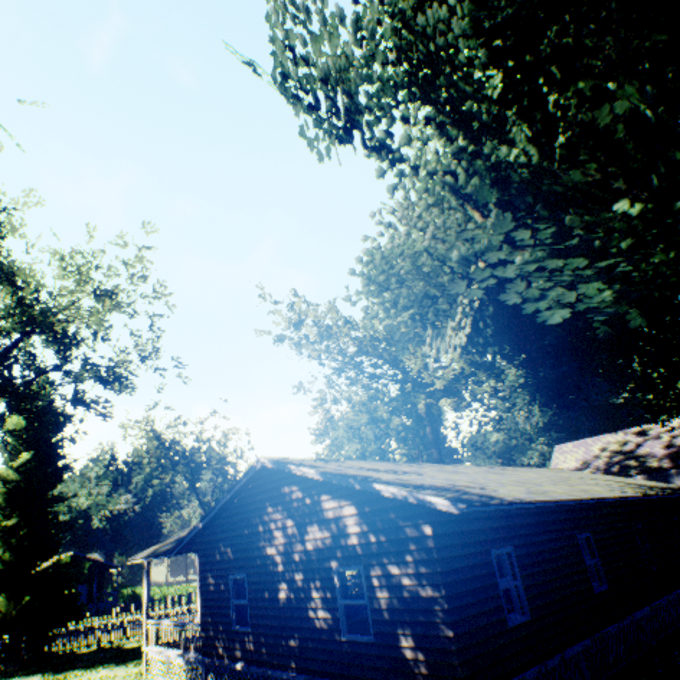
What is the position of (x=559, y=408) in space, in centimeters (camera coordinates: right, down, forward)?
(904, 295, 2003)

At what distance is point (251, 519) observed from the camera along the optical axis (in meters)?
14.1

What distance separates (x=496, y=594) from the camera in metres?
10.3

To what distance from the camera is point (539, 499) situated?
421 inches

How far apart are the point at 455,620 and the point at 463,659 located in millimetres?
662

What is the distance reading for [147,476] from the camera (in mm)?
68368

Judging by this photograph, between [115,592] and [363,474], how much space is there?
53059 millimetres

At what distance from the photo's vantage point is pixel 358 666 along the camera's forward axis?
10.2 m

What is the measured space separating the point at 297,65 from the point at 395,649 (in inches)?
512

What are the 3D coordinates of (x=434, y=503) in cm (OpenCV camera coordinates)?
(182, 325, 909)

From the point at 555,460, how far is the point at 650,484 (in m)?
28.7

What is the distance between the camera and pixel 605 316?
9.99 m

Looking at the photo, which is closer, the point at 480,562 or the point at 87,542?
the point at 480,562

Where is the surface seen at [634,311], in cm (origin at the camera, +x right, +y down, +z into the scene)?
(783, -68, 1330)

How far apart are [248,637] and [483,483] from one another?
829cm

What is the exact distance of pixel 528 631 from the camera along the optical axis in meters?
10.5

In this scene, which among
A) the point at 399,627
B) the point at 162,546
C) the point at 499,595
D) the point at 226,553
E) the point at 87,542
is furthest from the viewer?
the point at 87,542

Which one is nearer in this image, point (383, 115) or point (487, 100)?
point (383, 115)

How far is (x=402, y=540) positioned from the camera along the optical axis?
10024mm

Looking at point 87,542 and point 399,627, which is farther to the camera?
point 87,542

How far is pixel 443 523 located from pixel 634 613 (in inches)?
378

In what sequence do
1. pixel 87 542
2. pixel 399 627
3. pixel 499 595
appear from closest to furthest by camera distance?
pixel 399 627
pixel 499 595
pixel 87 542

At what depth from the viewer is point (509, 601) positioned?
17.8m
